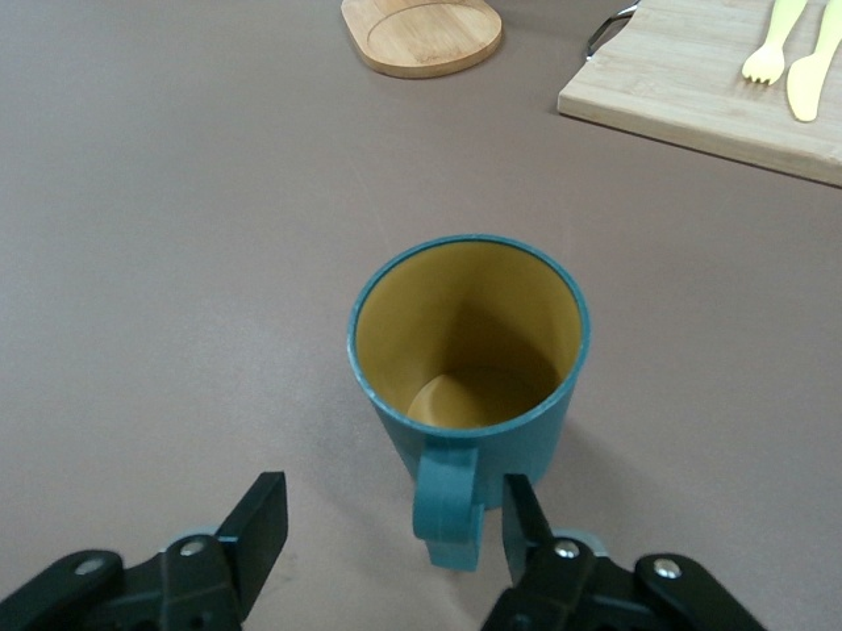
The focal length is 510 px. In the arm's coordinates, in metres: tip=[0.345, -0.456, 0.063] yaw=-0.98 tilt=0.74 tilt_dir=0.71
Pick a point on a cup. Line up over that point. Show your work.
Cup: pixel (469, 329)
Going straight down, the gripper lands at: (420, 562)
Offset right in the picture ≈ 0.029 m
Offset up in the picture ≈ 0.094 m
Picture right, in the arm's axes = (cos(yaw), sin(yaw)) = (cos(-0.98), sin(-0.98)) = (0.557, -0.830)
Picture up, in the arm's axes = (-sin(yaw), cos(yaw)) = (0.830, 0.557)
Move = offset right × picture right + offset up × picture up = 0.029 × (0.557, -0.830) + 0.094 × (0.830, 0.557) = (0.094, 0.028) m
New position = tip + move = (0.345, -0.456) + (0.094, 0.028) = (0.439, -0.428) m
Distance to move = √(0.094² + 0.028²) = 0.098 m
Lined up before moving (within 0.02 m)? 0.098 ≥ 0.02, so no
